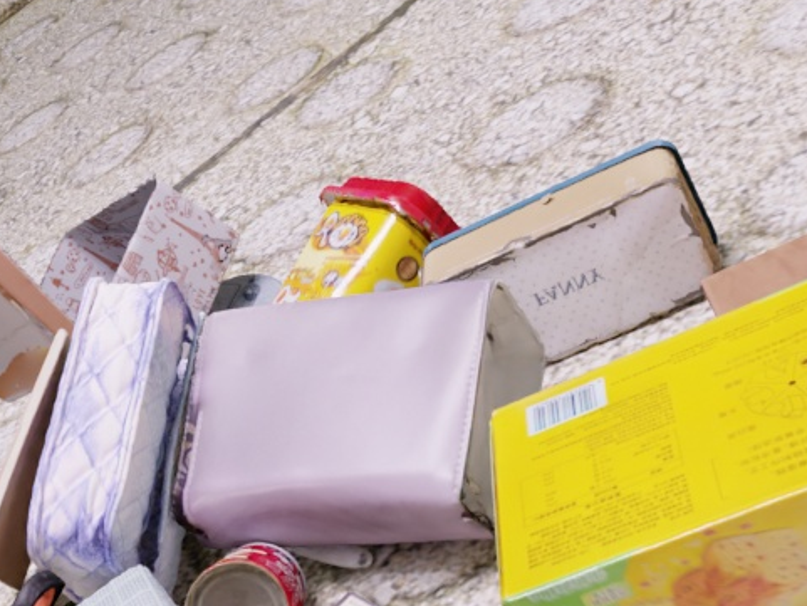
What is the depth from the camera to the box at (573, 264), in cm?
92.8
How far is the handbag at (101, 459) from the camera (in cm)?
94.8
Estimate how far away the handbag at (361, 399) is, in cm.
89.4
